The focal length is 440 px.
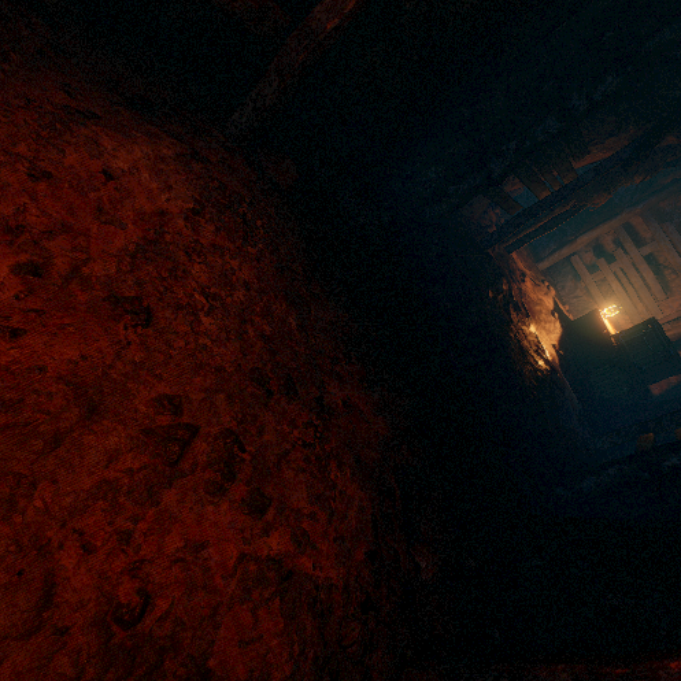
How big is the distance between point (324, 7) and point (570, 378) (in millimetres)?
8751

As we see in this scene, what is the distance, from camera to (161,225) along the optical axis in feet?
8.83

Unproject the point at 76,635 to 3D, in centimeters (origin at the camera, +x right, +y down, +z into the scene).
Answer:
(-94, 105, 163)

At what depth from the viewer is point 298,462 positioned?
8.27 feet

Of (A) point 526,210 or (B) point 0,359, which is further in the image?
(A) point 526,210

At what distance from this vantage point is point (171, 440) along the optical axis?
2177mm

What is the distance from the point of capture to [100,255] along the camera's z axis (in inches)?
93.4

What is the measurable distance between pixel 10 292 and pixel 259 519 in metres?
1.55

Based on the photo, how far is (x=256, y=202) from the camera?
3363 millimetres

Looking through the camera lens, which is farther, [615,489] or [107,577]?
[615,489]

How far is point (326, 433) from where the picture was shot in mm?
2787

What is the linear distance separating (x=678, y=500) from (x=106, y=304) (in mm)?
5576

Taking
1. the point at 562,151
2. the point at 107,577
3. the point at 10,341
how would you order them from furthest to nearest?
the point at 562,151, the point at 10,341, the point at 107,577

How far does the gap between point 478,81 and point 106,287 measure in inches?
176

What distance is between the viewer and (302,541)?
7.59ft

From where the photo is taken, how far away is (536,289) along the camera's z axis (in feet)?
35.0

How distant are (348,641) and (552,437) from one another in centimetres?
510

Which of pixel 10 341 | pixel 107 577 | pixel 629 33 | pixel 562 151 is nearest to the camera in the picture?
pixel 107 577

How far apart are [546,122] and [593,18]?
1.10 m

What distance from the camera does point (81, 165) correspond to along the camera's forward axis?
252 cm

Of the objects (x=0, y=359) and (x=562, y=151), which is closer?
(x=0, y=359)

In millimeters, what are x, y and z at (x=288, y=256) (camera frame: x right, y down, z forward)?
(-402, -658, 3461)

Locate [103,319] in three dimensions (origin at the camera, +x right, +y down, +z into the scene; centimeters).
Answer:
(-116, -10, 221)
